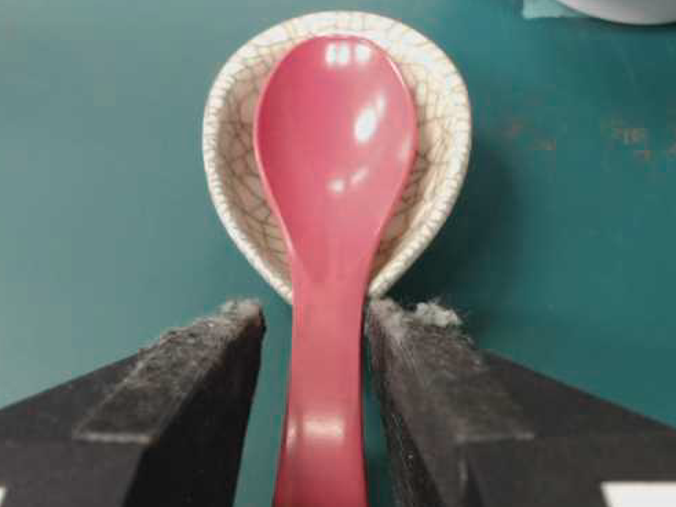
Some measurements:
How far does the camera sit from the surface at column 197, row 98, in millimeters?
260 mm
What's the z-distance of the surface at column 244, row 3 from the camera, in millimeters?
288 mm
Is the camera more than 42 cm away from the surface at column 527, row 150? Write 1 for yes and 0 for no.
0
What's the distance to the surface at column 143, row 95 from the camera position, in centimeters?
26.1 cm
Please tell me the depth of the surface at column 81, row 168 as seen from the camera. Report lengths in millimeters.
242 mm
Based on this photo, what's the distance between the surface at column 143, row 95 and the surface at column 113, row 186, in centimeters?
3.6 cm
